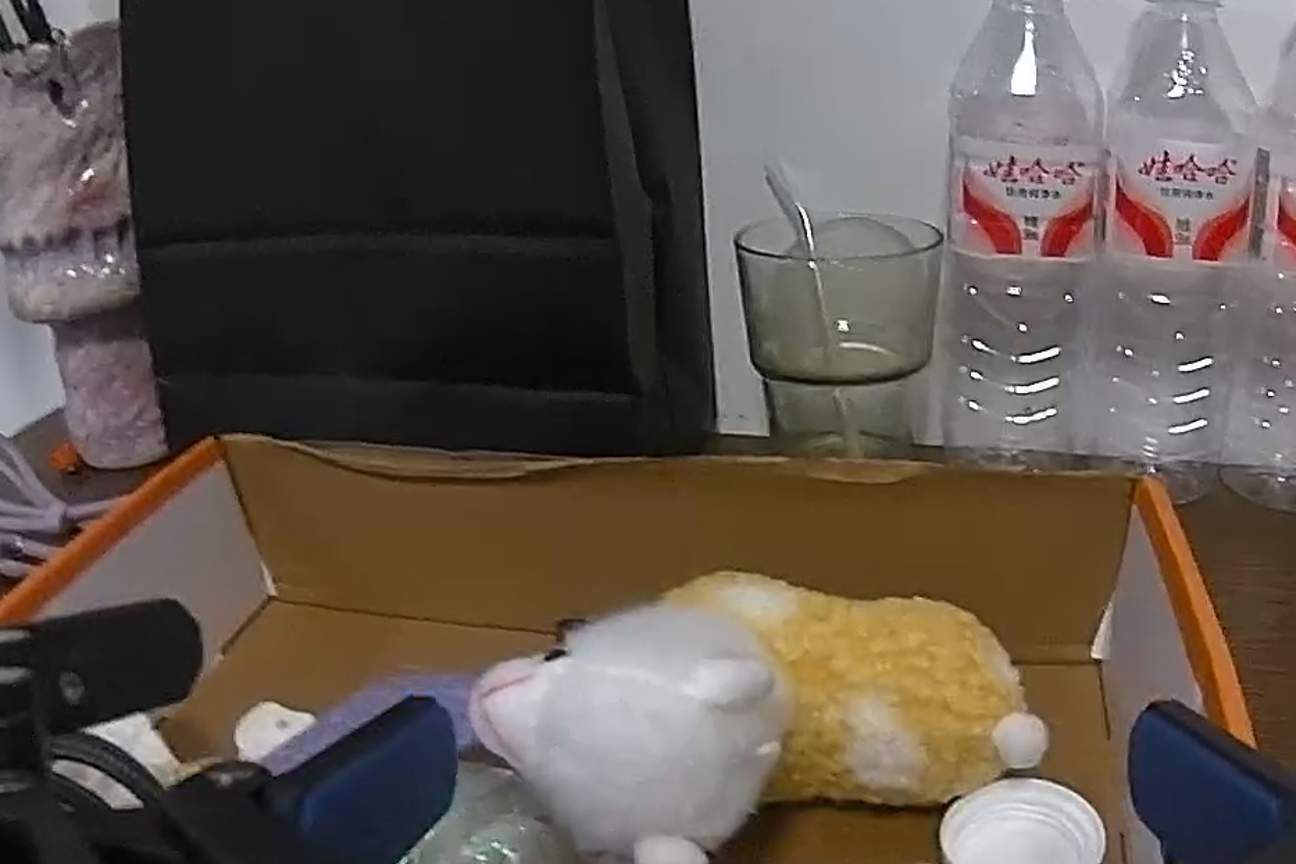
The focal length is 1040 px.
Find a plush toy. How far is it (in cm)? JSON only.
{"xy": [903, 688], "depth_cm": 24.5}
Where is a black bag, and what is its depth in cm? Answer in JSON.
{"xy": [410, 10], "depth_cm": 34.8}
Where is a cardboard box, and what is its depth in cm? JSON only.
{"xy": [324, 568], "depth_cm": 36.1}
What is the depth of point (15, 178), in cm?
40.2
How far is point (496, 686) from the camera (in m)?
0.21
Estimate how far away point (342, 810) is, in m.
0.10
